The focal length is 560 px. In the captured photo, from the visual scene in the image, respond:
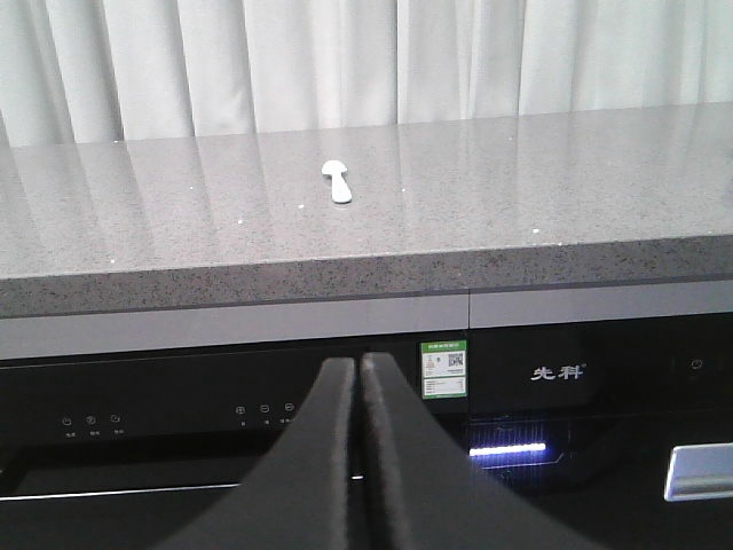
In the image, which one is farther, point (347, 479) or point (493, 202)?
point (493, 202)

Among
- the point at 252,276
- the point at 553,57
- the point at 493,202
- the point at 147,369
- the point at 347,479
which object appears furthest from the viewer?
the point at 553,57

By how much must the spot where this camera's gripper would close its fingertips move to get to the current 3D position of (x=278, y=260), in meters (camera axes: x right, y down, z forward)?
(-0.066, -0.022, 0.383)

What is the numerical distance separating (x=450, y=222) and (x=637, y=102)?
0.719m

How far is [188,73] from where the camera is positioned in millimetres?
1054

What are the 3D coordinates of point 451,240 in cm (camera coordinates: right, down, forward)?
(9.0, -1.1, 51.9)

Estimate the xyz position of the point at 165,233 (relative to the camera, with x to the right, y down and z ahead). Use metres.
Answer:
(-0.193, -0.019, 0.589)

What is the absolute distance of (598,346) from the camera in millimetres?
550

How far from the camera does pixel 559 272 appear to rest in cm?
50.4

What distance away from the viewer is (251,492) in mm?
71

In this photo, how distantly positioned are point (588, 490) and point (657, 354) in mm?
176

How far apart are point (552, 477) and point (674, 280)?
24.8 centimetres

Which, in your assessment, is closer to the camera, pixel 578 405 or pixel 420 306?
pixel 420 306

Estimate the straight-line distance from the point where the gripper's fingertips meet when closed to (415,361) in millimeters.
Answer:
445

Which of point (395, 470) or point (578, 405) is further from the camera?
point (578, 405)

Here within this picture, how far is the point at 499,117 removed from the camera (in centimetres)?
107.6

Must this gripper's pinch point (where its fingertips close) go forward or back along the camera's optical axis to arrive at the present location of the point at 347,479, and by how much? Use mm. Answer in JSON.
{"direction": "back", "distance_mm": 45}

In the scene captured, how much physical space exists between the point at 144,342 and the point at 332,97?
0.676 metres

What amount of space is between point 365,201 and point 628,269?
27.7 centimetres

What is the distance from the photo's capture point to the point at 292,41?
1.040m

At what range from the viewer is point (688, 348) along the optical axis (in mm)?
552

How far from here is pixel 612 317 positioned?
0.536 meters

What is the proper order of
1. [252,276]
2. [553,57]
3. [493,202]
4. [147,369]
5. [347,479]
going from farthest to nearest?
1. [553,57]
2. [493,202]
3. [147,369]
4. [252,276]
5. [347,479]

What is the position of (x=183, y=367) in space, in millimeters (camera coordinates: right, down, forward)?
(-163, 111, 551)

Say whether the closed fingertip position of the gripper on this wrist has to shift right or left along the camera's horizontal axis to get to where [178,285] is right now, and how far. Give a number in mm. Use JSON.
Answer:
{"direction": "left", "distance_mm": 157}

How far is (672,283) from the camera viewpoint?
0.514 m

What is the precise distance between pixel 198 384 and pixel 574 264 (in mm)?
369
